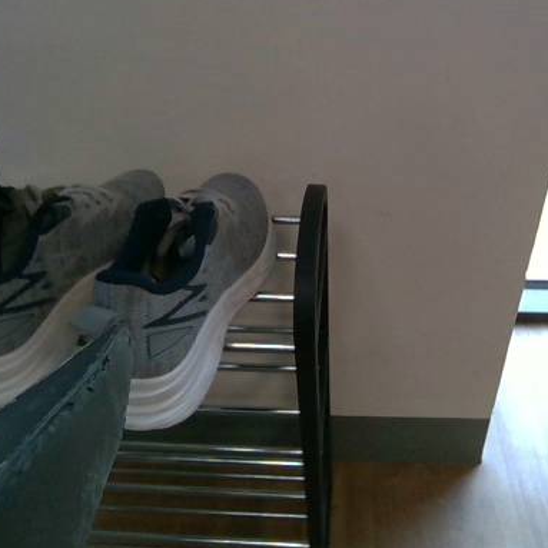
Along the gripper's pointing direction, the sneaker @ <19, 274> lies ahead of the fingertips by 23 cm.
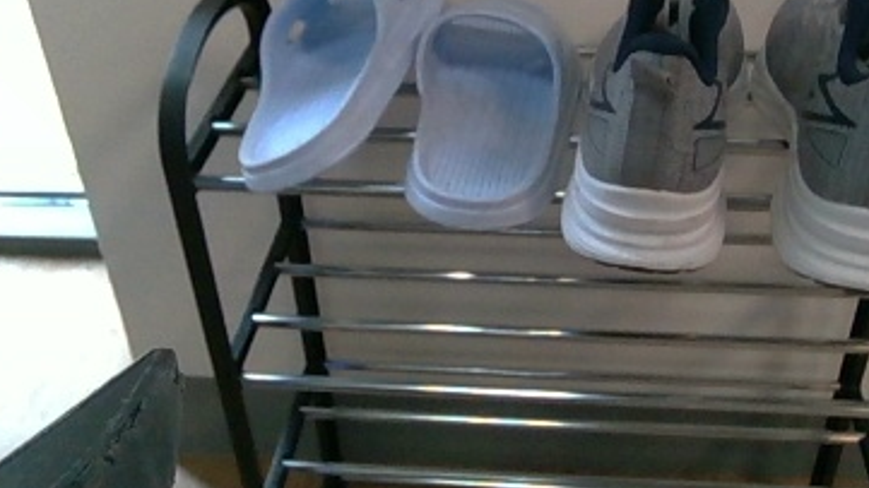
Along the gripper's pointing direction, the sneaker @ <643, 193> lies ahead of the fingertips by 32 cm.
